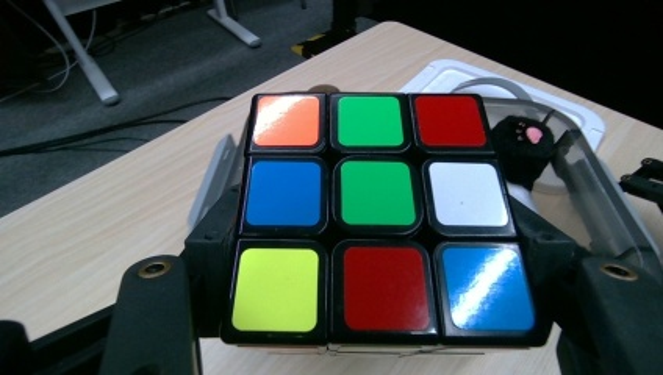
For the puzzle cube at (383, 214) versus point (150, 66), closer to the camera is the puzzle cube at (383, 214).
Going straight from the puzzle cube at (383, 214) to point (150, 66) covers 1.948 meters.
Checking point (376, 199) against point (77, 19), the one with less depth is point (376, 199).
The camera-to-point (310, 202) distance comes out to 0.079 meters.
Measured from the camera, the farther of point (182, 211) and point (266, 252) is point (182, 211).
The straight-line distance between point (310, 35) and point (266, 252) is 1.994 meters.
